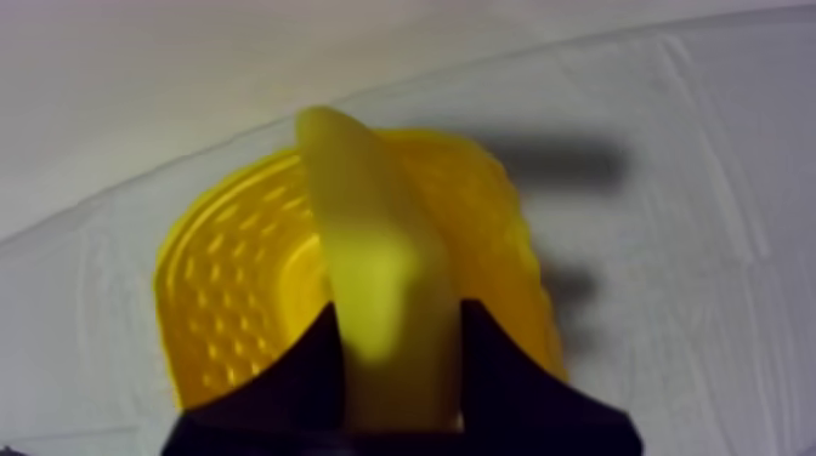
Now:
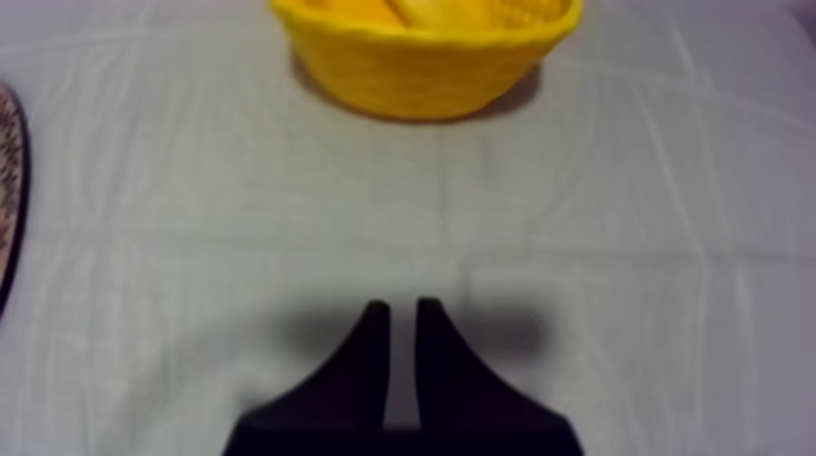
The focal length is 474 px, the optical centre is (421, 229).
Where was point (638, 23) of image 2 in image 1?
[687, 214]
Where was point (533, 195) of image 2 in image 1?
out of view
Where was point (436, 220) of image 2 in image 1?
out of view
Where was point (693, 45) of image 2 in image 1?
[758, 202]
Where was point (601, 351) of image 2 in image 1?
out of view
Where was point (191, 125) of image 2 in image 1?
out of view
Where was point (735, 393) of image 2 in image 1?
out of view
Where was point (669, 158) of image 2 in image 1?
[723, 410]
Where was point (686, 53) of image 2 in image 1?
[750, 227]
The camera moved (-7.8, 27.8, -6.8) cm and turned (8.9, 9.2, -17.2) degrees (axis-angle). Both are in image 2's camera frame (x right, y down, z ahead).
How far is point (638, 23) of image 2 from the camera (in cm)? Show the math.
Match in image 1: (687, 214)
Lens distortion: too large to triangulate
Estimated depth ~ 37.9 cm
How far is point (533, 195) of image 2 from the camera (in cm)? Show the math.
Match in image 1: out of view, so can't triangulate
Estimated depth ~ 30.6 cm
